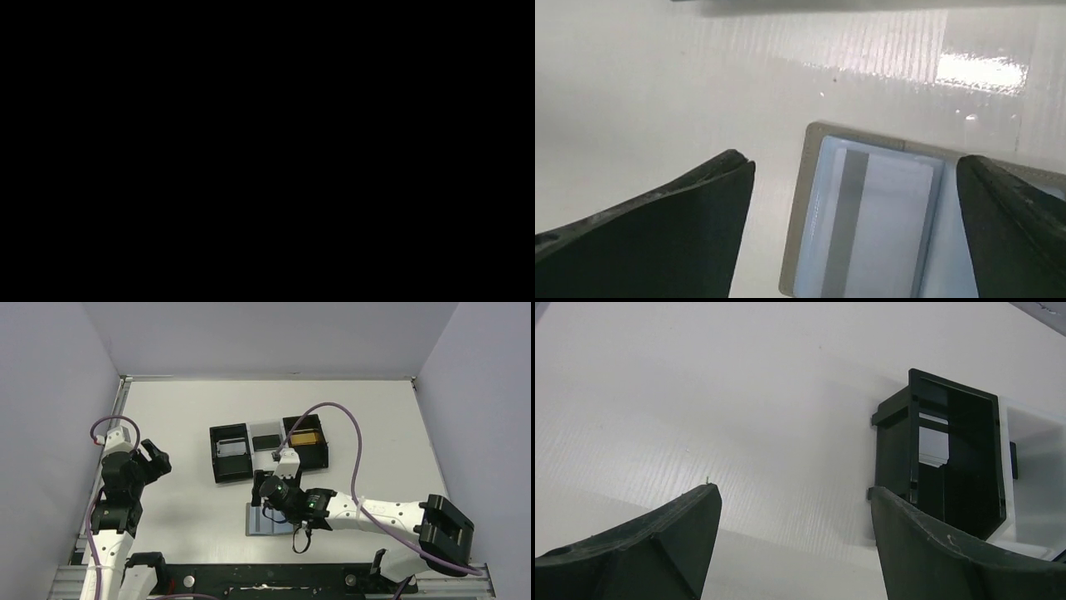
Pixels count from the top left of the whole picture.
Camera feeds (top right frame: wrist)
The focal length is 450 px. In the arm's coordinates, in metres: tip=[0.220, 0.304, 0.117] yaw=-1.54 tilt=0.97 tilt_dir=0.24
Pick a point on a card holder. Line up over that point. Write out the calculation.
Card holder: pixel (794, 232)
Spot straight below the gripper: (906, 155)
Error right in the picture ≈ -0.069 m
Error up in the picture ≈ -0.047 m
Picture right, in the arm's axes = (cos(yaw), sin(yaw)) = (cos(-1.54), sin(-1.54)) = (0.031, -1.000)
Picture up, in the arm's axes = (-sin(yaw), cos(yaw)) = (1.000, 0.031)
Move = error right × picture right + error up × picture up = -0.069 × (0.031, -1.000) + (-0.047) × (1.000, 0.031) = (-0.049, 0.068) m
New position = tip + move = (0.220, 0.304) + (-0.049, 0.068) = (0.171, 0.372) m
Distance to move = √((-0.049)² + 0.068²) = 0.084 m
Lined up already (within 0.02 m)? 0.084 ≥ 0.02, so no
